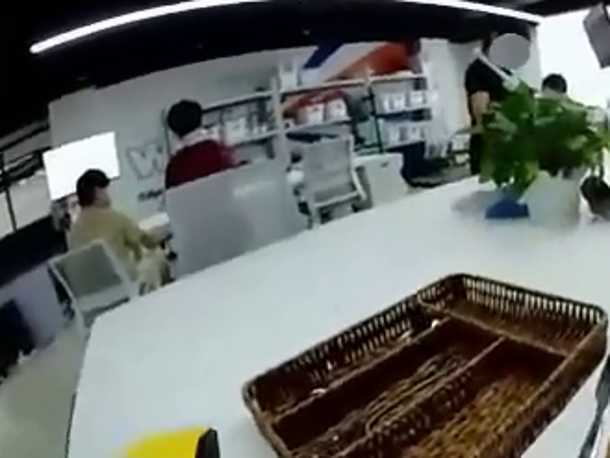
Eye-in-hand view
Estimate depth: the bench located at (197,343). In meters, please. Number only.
0.676

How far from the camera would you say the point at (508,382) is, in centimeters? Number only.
34.2

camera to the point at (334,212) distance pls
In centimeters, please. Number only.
300.3

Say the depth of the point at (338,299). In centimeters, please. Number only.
69.8

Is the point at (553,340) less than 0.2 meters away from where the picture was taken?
no

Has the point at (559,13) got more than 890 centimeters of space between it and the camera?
no

